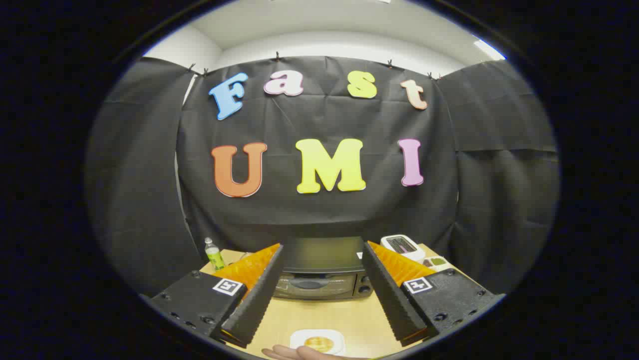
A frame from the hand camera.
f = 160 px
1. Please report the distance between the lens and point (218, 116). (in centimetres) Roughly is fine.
73 centimetres
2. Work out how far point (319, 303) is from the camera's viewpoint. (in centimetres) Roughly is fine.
41 centimetres
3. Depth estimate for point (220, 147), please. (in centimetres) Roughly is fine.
73 centimetres
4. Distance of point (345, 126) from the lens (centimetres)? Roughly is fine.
83 centimetres
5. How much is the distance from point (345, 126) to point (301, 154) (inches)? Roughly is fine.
12 inches
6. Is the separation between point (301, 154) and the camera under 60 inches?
yes
